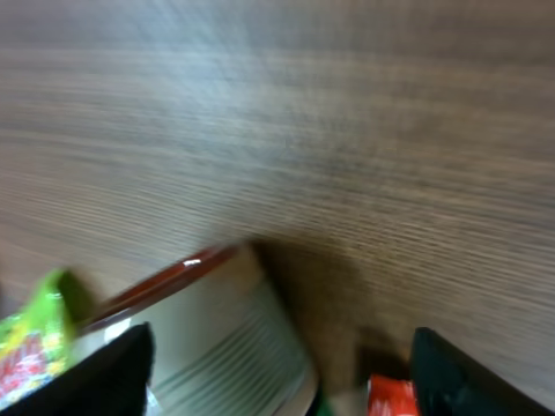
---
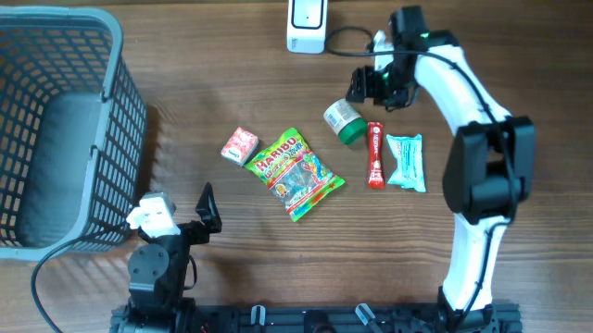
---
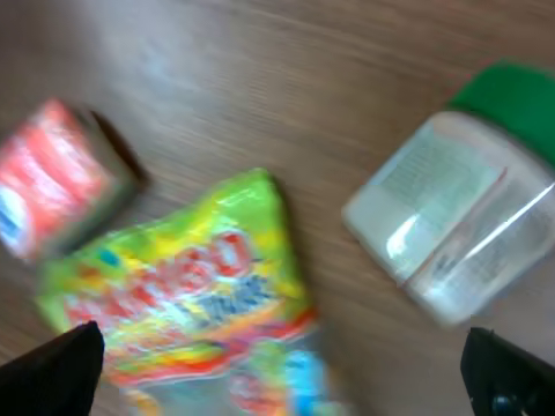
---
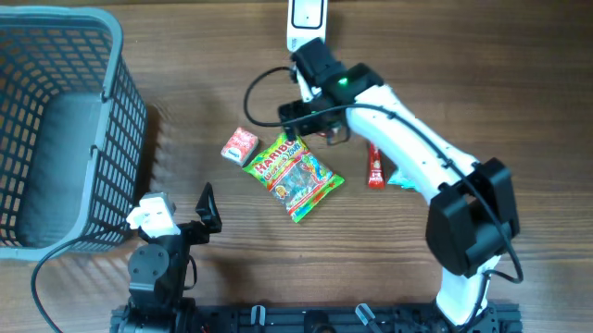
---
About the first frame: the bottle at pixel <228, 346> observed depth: 5 in
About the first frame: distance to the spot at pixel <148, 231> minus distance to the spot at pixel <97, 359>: 4 in
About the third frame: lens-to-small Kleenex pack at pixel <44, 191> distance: 8 in
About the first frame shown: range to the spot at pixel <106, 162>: 7 in
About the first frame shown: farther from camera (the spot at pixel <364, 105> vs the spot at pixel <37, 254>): the spot at pixel <37, 254>
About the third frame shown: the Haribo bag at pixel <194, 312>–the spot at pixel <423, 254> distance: 4 in
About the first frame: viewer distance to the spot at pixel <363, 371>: 6 in
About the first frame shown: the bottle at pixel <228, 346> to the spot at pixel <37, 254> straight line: 6 in
